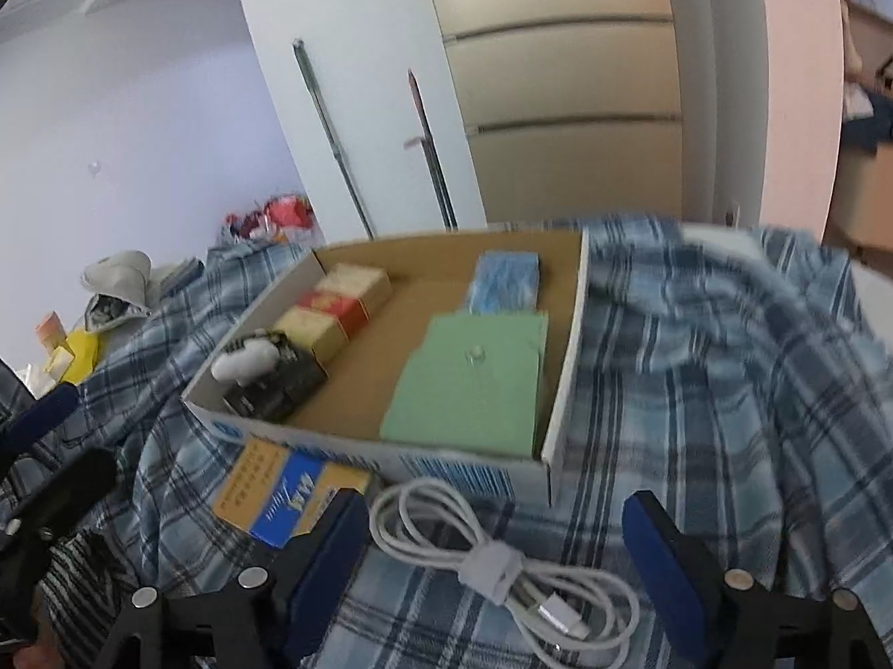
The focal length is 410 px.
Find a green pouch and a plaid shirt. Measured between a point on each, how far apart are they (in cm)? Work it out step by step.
Green pouch: at (473, 381), depth ~ 19.9 cm
Plaid shirt: at (728, 408), depth ~ 19.0 cm
Gap across the image ~ 13.3 cm
Depth gap = 19.9 - 19.0 = 0.9 cm
Total distance = sqrt(gap across the image**2 + depth gap**2) = sqrt(13.3**2 + 0.9**2) = 13.3 cm
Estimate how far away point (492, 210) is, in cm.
101.6
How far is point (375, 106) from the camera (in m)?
1.260
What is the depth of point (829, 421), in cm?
13.6
